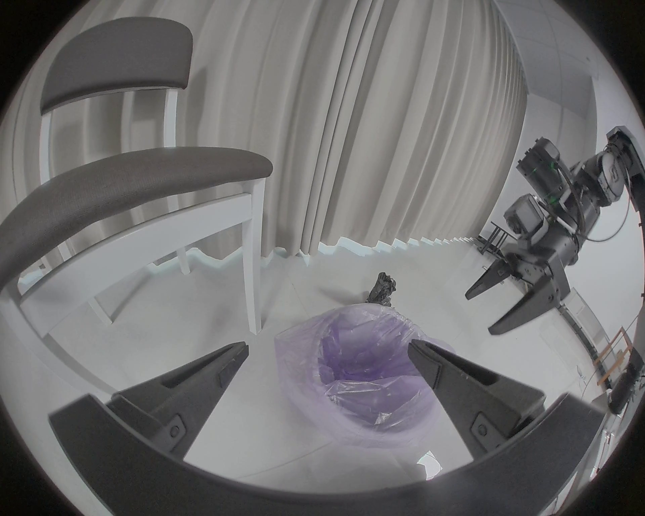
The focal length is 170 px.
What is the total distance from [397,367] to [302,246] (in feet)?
1.984

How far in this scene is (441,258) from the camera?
122.4cm

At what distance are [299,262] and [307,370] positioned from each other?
602mm

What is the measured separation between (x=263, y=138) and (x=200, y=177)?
1.575ft

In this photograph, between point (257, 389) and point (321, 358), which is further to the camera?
point (257, 389)

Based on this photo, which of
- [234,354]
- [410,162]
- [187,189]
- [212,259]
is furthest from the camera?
[410,162]

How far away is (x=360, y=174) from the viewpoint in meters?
0.748

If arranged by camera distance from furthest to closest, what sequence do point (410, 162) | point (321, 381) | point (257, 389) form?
point (410, 162) → point (257, 389) → point (321, 381)

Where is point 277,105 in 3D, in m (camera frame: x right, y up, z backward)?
(-0.135, 0.470, -0.414)

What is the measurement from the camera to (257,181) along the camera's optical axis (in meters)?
0.234

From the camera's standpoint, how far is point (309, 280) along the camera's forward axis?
704 millimetres

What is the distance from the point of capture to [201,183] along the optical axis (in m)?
0.141

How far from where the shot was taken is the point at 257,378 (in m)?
0.361

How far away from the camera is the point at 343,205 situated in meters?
0.801

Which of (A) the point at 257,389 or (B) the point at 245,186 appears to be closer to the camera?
(B) the point at 245,186

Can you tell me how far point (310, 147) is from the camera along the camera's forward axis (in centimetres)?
52.9

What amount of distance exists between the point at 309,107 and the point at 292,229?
0.463 m

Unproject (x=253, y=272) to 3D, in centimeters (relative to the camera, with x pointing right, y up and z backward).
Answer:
(-13.5, -2.8, -32.9)

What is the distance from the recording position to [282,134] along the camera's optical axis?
486 mm

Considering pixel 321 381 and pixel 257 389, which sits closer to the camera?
pixel 321 381

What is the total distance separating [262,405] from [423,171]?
1.313 metres

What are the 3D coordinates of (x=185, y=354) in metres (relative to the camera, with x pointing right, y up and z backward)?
(-0.357, -0.251, -0.342)

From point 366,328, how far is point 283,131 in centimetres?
61.4
